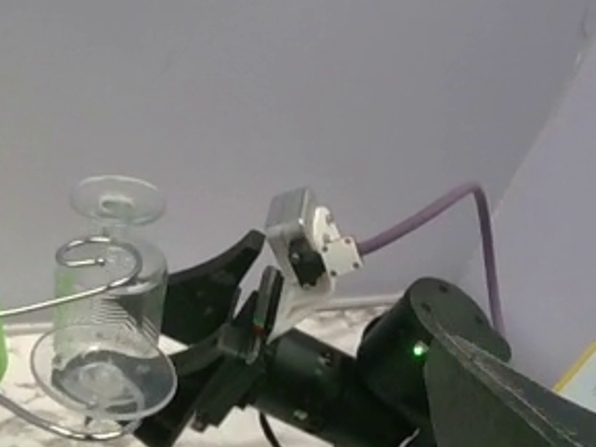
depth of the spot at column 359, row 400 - 19.2 in
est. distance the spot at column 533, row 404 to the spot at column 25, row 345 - 31.1 in
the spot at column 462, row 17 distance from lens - 34.5 in
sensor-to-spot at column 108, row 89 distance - 28.8 in
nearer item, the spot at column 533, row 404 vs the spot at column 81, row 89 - The spot at column 533, row 404
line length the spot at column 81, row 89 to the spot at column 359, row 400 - 15.6 in
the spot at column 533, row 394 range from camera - 4.5 in
